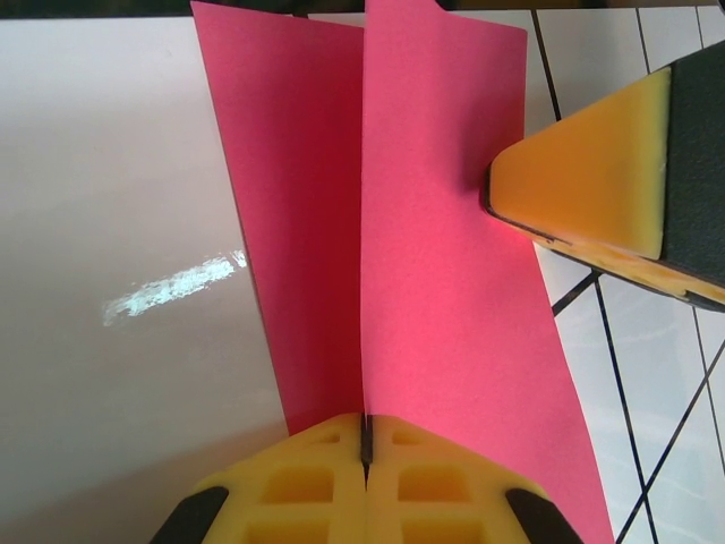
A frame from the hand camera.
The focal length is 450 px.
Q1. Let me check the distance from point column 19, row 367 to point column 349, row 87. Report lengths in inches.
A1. roughly 3.2 inches

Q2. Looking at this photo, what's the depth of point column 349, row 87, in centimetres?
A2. roughly 10.0 centimetres

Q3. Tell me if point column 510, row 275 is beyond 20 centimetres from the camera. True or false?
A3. false

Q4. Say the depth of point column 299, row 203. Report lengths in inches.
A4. roughly 3.6 inches

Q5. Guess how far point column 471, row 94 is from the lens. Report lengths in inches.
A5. roughly 4.9 inches

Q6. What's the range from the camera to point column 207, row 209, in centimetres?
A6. roughly 8.0 centimetres

